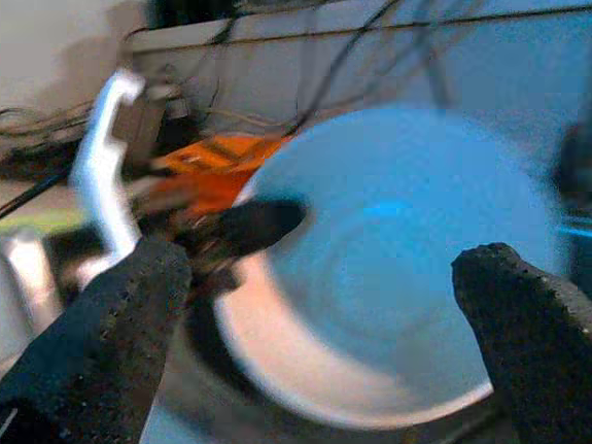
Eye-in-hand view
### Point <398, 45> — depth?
about 0.518 m

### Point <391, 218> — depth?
about 0.239 m

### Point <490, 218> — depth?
about 0.202 m

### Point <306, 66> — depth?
about 0.623 m

